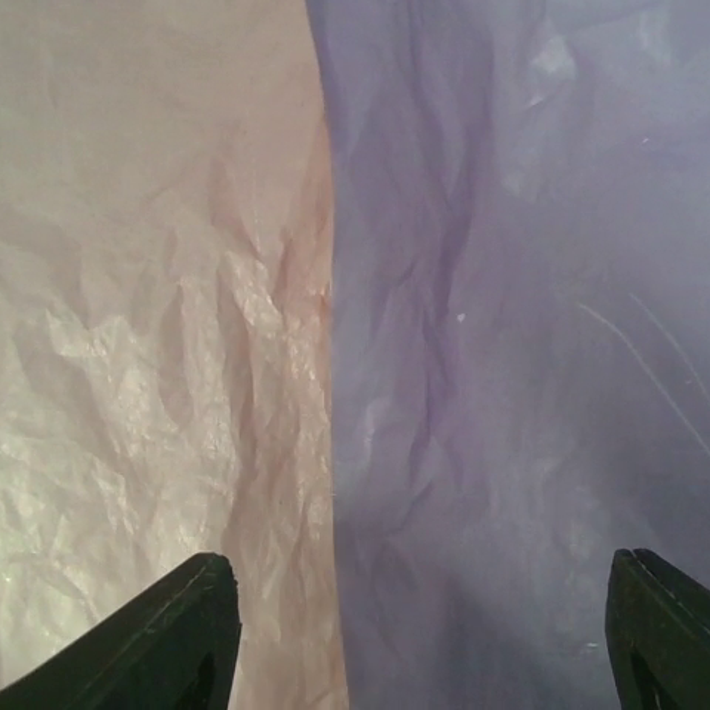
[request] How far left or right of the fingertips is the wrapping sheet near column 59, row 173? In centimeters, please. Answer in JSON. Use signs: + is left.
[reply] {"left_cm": 11.2}
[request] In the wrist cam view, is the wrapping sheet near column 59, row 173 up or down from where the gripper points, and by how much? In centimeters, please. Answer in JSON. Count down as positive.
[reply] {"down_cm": -4.1}
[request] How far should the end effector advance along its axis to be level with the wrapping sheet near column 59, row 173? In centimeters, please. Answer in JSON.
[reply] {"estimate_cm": 12.0}
